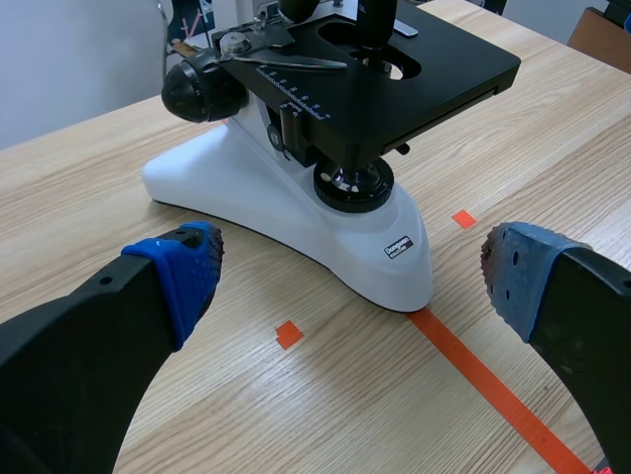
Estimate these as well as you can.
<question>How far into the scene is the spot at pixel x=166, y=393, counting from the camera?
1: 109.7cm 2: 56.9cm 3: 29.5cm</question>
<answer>3</answer>
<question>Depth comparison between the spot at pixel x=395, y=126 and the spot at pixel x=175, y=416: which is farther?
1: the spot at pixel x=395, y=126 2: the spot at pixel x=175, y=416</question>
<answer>2</answer>
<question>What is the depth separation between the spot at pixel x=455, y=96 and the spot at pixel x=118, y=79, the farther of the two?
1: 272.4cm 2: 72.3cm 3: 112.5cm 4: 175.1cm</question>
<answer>3</answer>
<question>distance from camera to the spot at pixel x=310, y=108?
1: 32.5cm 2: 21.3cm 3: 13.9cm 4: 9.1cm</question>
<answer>2</answer>
